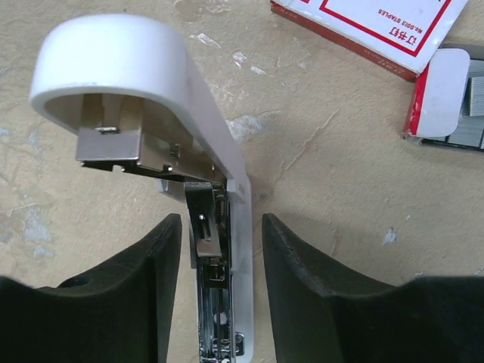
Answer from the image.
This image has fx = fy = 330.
With respect to the gripper tips, the lateral displacement of the small red-and-white cardboard box sleeve located at (x=439, y=85) is 85 millimetres right.
Centering the tool tip on the stapler located at (x=121, y=90) calls for a sideways translation of 15 millimetres left.
The depth at the small red-and-white cardboard box sleeve located at (x=439, y=85) is 126 millimetres.
